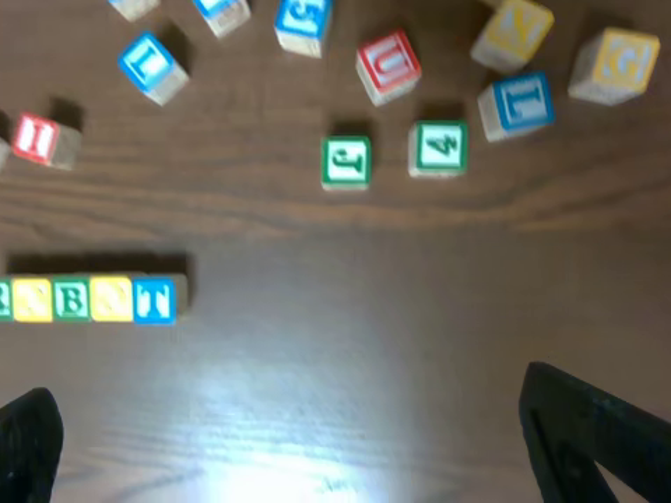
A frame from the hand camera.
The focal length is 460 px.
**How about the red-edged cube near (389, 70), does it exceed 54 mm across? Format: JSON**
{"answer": false}

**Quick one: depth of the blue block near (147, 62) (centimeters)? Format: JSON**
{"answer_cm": 30}

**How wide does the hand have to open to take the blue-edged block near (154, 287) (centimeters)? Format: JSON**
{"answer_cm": 3}

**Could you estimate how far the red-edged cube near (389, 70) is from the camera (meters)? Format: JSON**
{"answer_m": 0.28}

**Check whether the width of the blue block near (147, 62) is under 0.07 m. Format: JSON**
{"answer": true}

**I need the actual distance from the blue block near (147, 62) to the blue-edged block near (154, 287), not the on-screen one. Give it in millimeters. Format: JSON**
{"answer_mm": 151}

